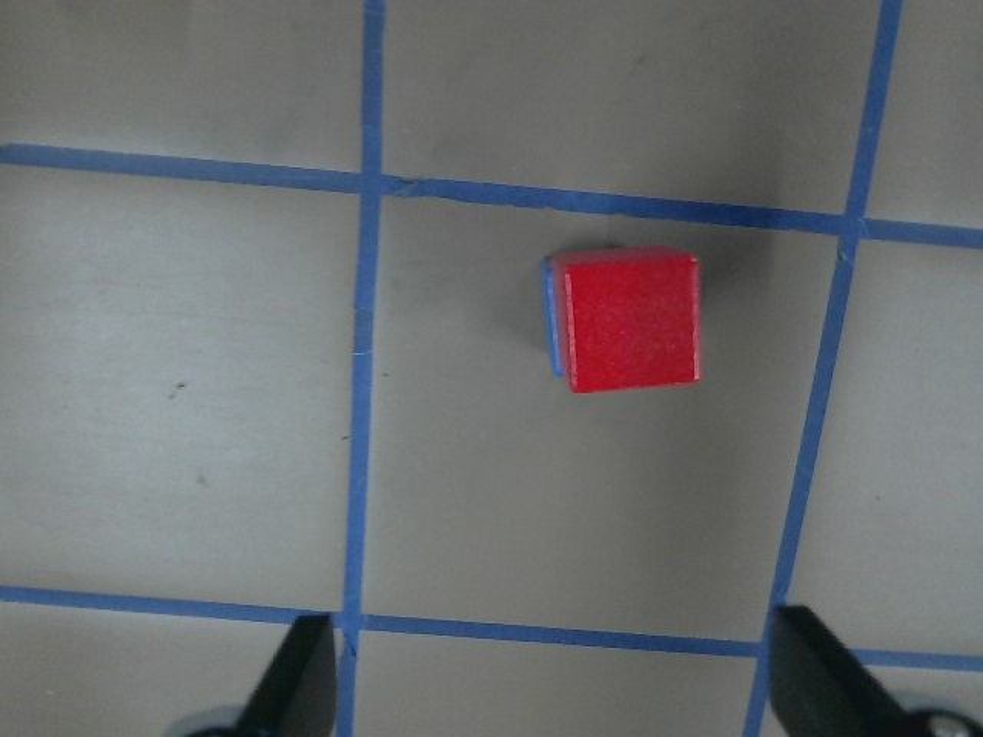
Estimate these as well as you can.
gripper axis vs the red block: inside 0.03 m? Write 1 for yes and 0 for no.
0

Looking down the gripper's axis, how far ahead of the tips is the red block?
0.136 m or so.

